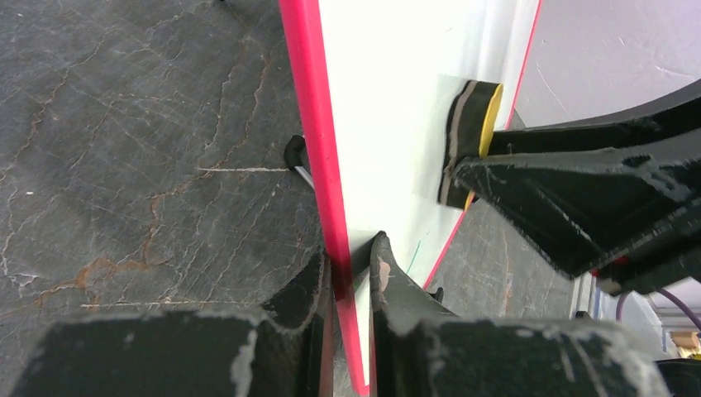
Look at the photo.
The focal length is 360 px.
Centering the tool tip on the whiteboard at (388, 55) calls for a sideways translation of 1 cm to the right.
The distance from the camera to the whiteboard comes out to 10 cm.
